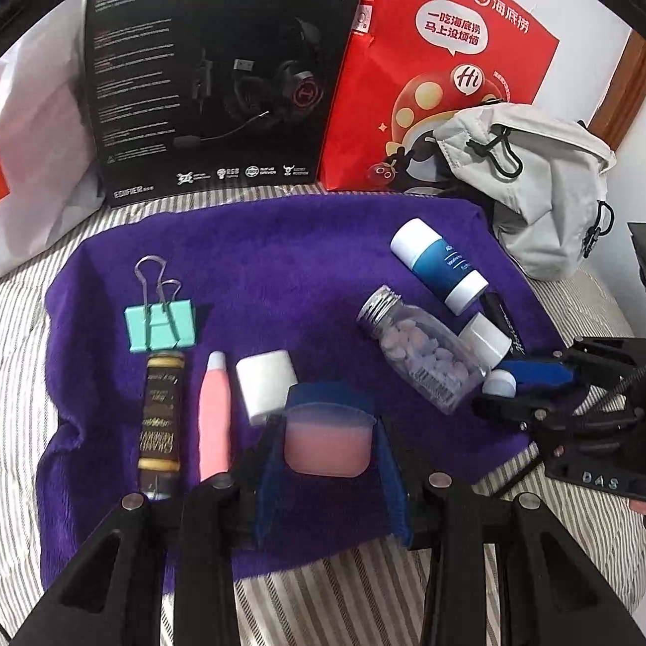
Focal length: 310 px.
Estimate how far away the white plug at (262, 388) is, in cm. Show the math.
Actual size ≈ 2.7 cm
Edges: (241, 394), (296, 380)
Size in pixels = √((296 - 241)² + (394 - 380)²) = 57 px
Depth = focal length × actual size / size in pixels = 310 × 2.7 / 57 = 14.7 cm
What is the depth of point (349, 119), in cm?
21.4
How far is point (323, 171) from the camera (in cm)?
26.9
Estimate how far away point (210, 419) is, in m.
0.139
